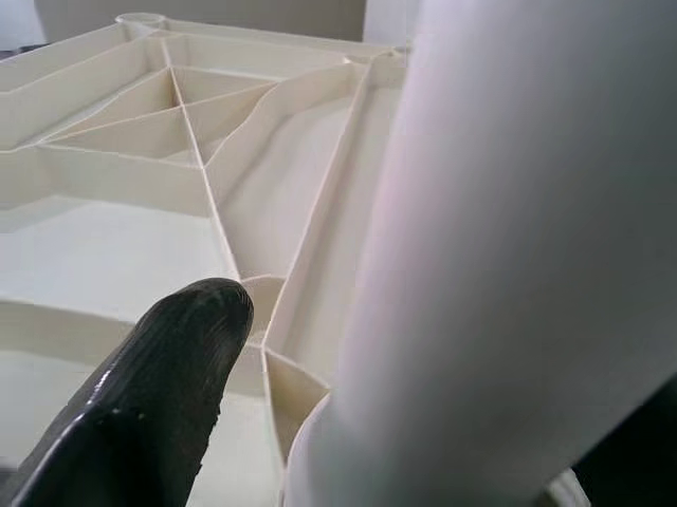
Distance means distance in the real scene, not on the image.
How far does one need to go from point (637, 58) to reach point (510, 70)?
11 millimetres

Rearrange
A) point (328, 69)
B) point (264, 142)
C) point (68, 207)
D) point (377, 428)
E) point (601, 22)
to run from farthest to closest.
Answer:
point (328, 69), point (264, 142), point (68, 207), point (377, 428), point (601, 22)

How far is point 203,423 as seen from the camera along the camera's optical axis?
68 millimetres

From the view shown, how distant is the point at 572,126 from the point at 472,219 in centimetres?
1.3

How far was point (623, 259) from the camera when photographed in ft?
0.16

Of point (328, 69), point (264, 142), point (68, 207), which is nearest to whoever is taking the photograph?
point (68, 207)

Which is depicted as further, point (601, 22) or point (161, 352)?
point (161, 352)

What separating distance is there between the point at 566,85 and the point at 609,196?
0.01 metres

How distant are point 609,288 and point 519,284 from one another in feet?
0.03

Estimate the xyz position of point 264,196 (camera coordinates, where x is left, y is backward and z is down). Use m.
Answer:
(0.042, -0.251, -0.030)

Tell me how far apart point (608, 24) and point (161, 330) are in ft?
0.23

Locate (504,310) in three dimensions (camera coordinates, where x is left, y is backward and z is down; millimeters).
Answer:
(-20, -51, 8)

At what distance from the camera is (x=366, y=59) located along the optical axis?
464 mm

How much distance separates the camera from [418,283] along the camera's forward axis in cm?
5.4

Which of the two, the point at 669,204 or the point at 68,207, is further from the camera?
the point at 68,207

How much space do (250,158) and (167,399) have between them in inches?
9.43

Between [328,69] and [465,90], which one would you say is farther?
[328,69]

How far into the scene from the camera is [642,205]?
0.145ft

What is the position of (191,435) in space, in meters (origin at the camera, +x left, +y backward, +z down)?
(0.022, -0.065, 0.029)

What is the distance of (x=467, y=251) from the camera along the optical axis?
49 mm

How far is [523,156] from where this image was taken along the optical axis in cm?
4.3

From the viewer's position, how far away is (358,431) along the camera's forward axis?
0.06 metres

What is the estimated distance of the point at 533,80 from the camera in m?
0.04
